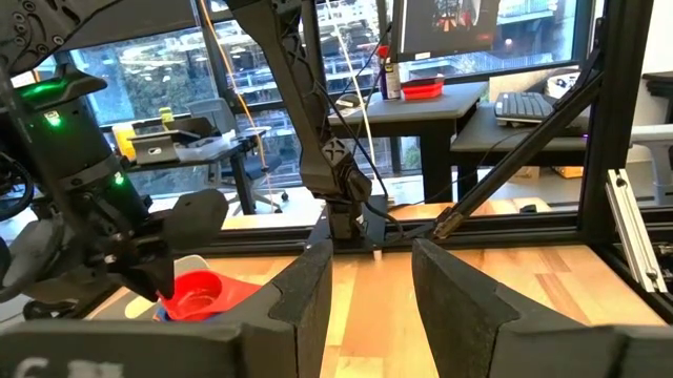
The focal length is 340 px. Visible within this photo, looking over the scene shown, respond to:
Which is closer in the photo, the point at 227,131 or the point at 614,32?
the point at 614,32

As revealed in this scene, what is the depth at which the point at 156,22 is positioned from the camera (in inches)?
122.35

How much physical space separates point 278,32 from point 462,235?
38.3 centimetres

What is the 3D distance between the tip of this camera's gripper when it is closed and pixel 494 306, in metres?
0.049

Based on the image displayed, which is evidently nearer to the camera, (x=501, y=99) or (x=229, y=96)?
(x=501, y=99)

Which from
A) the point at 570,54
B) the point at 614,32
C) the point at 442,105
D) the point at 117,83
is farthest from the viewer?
the point at 117,83

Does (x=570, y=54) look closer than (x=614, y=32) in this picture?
No

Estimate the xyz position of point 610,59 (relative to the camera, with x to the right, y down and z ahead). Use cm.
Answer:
(31.1, -15.3, 38.7)

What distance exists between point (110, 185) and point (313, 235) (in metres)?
0.342

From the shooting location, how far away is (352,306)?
42.8 centimetres

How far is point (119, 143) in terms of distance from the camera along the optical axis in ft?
6.569

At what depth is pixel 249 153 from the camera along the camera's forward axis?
2355 millimetres

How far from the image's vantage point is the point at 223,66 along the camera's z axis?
3253 mm

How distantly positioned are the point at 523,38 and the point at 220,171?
2756 mm

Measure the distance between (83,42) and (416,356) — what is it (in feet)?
13.633

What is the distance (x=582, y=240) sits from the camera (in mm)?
481

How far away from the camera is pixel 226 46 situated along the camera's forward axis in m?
3.178

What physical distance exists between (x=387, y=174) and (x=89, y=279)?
307.7cm

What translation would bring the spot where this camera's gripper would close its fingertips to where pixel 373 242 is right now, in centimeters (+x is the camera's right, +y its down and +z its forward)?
(4.3, 5.8, 41.8)

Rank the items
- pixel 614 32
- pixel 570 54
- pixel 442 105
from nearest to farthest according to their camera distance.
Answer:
pixel 614 32
pixel 442 105
pixel 570 54

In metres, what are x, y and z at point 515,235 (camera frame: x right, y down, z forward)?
(0.259, 0.064, 0.499)

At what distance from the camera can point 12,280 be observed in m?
0.222

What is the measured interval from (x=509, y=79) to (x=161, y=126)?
9.061 ft

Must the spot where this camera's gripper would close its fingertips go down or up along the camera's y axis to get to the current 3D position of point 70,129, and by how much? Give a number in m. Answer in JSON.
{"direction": "up", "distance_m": 0.065}

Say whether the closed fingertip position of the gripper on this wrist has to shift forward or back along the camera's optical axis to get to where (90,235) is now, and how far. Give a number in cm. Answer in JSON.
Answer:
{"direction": "forward", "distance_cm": 13.1}

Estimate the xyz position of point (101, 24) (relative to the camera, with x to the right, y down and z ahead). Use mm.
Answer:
(-2231, -1574, 3154)

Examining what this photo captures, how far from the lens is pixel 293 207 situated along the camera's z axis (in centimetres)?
286.3
